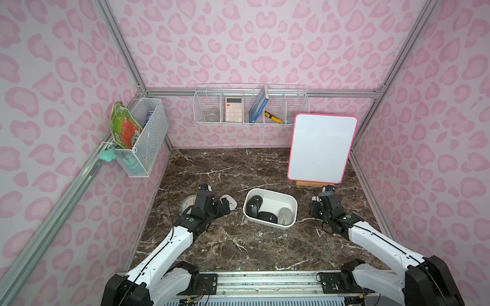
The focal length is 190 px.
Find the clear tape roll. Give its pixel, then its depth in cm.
(210, 117), 99.2 cm
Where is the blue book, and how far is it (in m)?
(256, 110), 0.927 m
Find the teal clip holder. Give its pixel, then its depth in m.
(111, 156), 0.638 m
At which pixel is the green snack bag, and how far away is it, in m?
(124, 127), 0.751 m
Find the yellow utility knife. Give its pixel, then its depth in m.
(275, 119), 0.998 m
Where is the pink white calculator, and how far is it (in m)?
(234, 107), 0.966 m
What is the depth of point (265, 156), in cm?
118.1
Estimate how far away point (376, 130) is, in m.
1.055
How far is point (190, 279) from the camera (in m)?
0.637
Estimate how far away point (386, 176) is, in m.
0.988
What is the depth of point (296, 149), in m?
0.936
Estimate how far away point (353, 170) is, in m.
1.114
